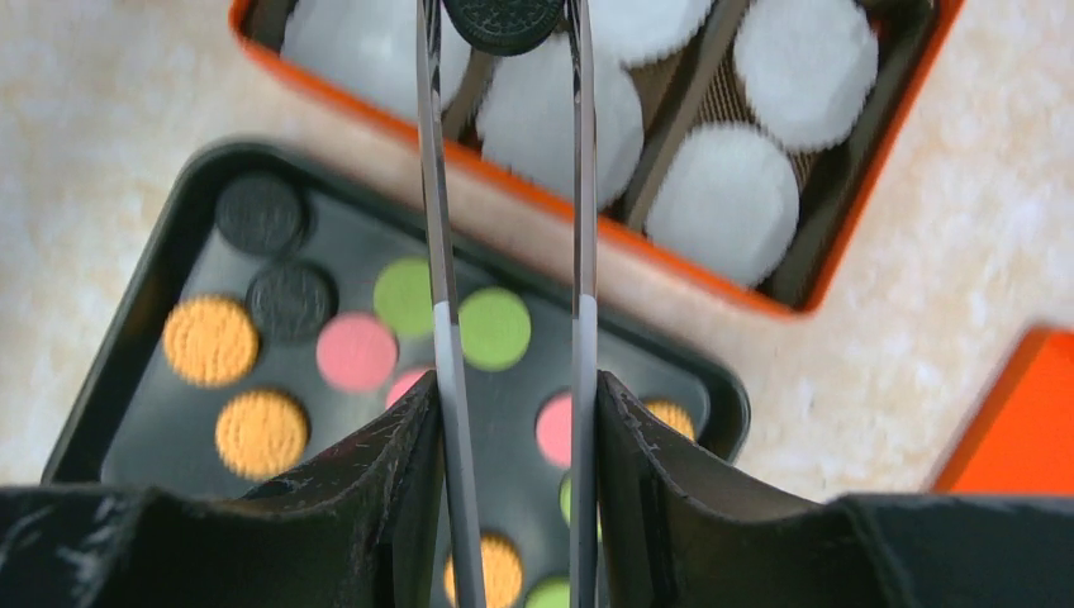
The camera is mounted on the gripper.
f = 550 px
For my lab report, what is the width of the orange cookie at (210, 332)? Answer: About 49 mm.
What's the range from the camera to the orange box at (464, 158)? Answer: Somewhere near 263 mm.
